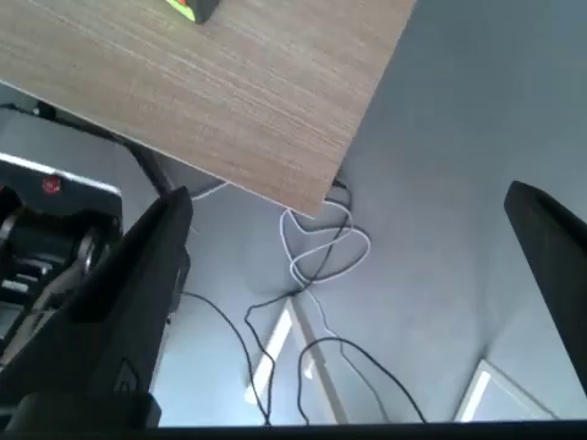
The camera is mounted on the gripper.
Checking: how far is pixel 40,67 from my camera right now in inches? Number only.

12.8

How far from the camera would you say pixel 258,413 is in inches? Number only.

45.7

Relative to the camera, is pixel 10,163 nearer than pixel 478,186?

Yes.

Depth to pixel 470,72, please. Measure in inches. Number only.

43.1

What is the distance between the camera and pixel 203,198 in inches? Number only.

42.3

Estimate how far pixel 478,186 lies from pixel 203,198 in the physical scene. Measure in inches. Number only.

31.2

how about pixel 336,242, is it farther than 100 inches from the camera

No.

